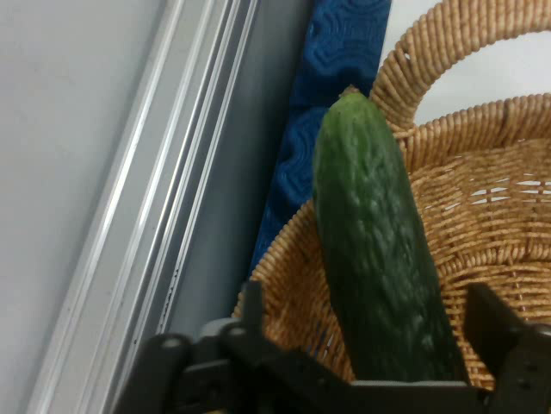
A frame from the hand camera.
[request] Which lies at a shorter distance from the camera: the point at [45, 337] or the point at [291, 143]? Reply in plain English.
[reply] Comparing the point at [45, 337] with the point at [291, 143], the nearer to the camera is the point at [45, 337].
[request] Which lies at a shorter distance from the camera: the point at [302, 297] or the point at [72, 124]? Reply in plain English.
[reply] Comparing the point at [302, 297] with the point at [72, 124], the nearer to the camera is the point at [302, 297].
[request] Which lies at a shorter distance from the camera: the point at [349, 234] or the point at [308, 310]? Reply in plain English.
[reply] Comparing the point at [349, 234] with the point at [308, 310], the nearer to the camera is the point at [349, 234].
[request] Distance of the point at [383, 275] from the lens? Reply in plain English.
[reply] From the lens, the point at [383, 275] is about 6.9 inches away.
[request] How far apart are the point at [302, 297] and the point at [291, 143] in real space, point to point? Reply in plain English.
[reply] The point at [302, 297] and the point at [291, 143] sit about 14.8 inches from each other.
